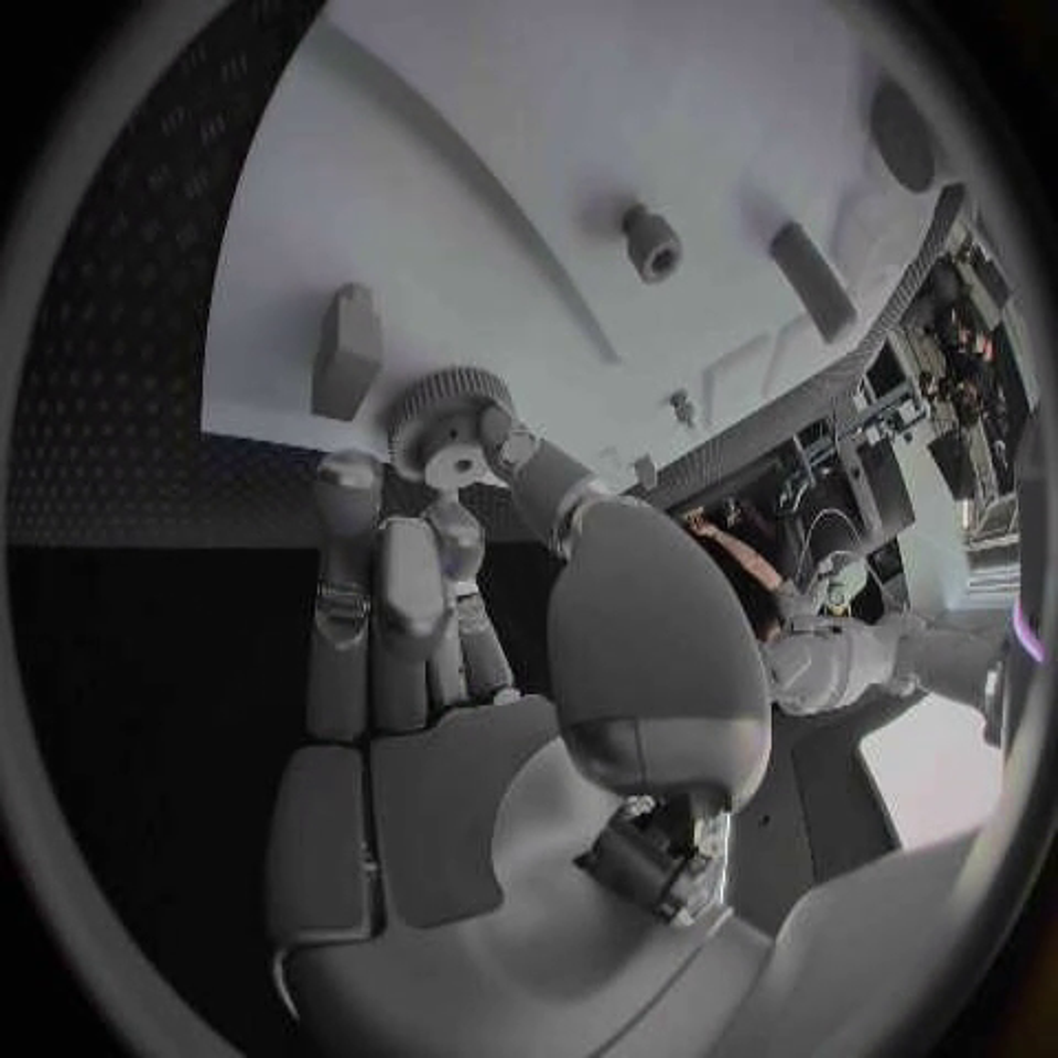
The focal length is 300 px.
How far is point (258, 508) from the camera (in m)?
0.132
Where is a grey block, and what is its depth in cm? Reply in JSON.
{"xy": [347, 355], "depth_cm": 5.7}
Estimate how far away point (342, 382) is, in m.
0.063
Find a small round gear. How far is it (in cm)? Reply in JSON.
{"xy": [452, 417], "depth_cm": 11.3}
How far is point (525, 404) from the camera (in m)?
0.148
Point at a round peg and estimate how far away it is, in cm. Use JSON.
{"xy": [651, 241], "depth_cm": 5.5}
